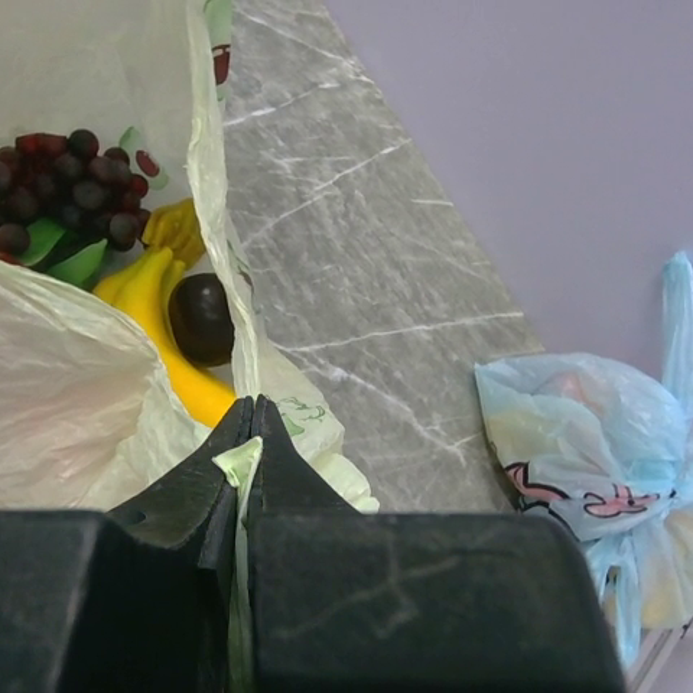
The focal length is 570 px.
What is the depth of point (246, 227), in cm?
51.7
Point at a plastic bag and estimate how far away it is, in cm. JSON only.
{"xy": [598, 446], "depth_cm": 47.3}
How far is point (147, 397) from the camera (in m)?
0.212
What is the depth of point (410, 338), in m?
0.552
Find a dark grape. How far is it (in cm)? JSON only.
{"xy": [81, 143], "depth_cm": 33.6}
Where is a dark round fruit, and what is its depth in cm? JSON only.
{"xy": [199, 316], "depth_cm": 37.2}
